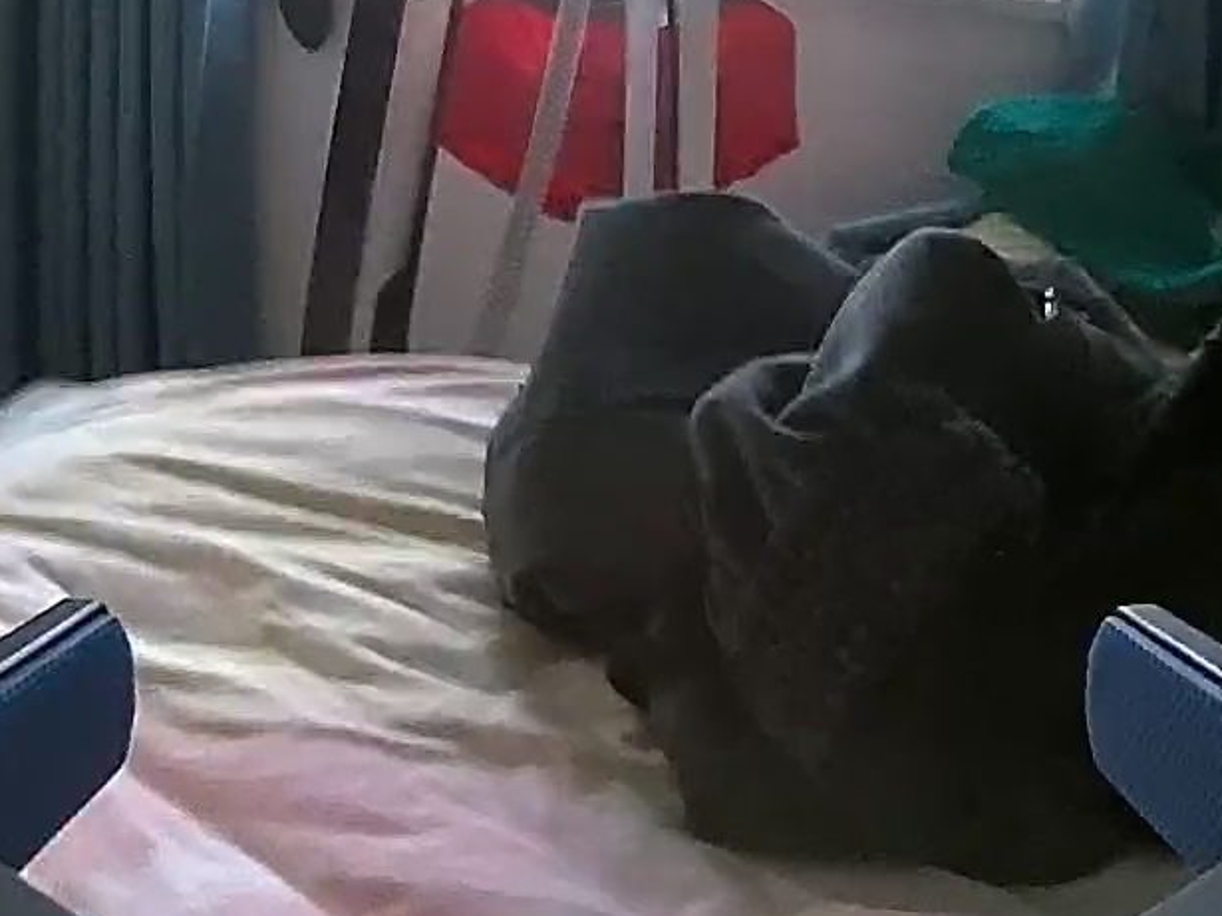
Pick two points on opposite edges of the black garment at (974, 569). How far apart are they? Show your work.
Real span ≈ 20.2 cm
Edges: (927, 862), (1021, 279)
Apparent span = √((1021 − 927)² + (862 − 279)²) = 591 px
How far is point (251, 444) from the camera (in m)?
0.702
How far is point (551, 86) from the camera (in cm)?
143.8
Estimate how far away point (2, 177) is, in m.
2.002
